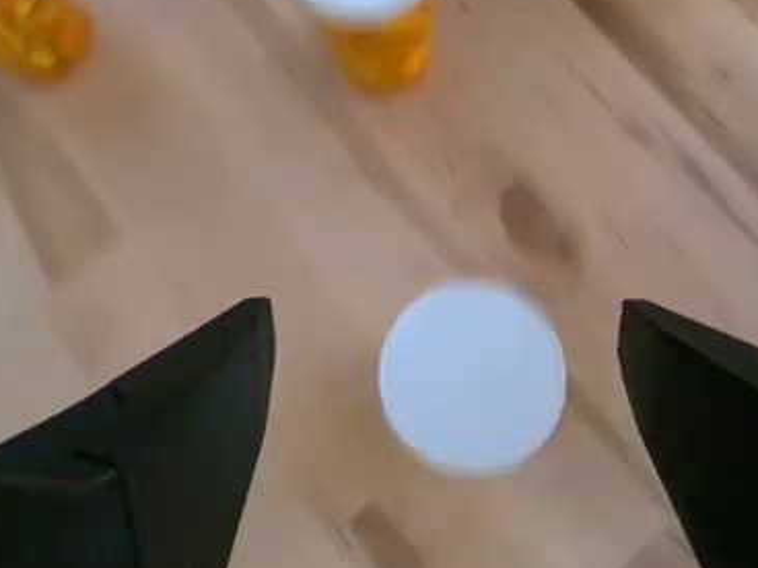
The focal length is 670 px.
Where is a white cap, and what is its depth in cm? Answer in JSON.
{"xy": [474, 375], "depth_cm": 16.1}
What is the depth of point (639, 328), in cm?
9.7
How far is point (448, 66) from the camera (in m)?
0.247
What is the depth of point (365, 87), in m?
0.243
